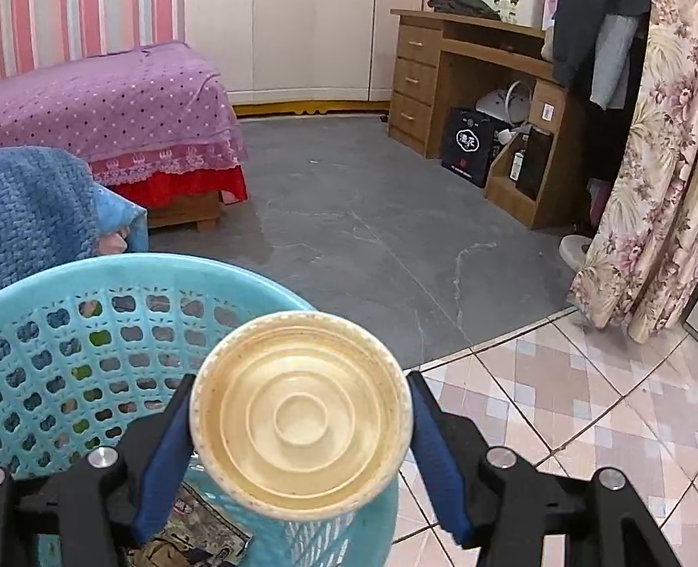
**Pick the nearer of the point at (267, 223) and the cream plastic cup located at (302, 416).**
The cream plastic cup located at (302, 416).

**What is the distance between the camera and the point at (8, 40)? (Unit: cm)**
164 centimeters.

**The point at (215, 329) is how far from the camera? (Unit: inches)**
9 inches.

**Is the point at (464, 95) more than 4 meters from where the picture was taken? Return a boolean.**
False

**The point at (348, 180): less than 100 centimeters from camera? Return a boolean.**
False

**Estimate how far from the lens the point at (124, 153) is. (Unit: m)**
0.88 meters.

